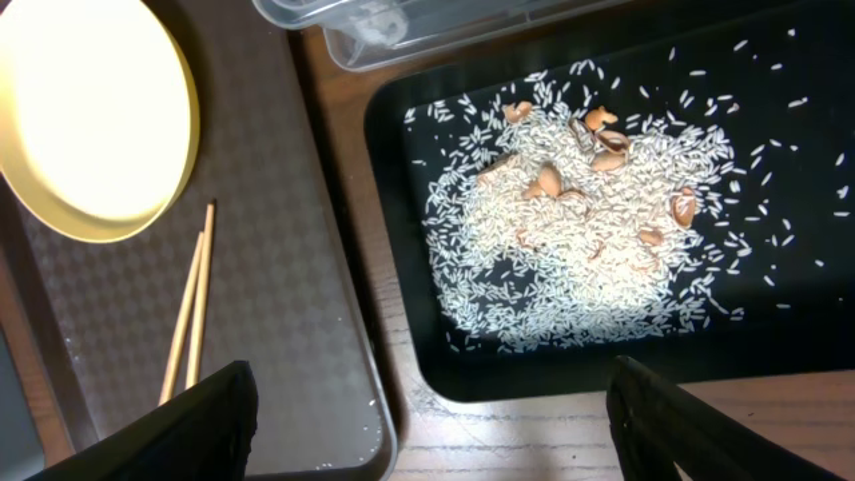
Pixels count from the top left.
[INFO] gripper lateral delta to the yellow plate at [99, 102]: Left: 24.4 centimetres
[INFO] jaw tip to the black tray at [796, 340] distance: 24.3 centimetres
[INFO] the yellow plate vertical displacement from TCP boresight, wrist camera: Up: 3.1 centimetres
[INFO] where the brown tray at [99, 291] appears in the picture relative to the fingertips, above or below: Above
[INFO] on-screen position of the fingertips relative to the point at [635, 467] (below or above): Above
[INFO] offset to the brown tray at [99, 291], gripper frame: Left: 26.8 centimetres / down: 11.5 centimetres / forward: 22.9 centimetres
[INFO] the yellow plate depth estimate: 32.1 centimetres
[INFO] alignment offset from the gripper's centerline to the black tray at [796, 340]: Right: 20.0 centimetres / down: 7.4 centimetres
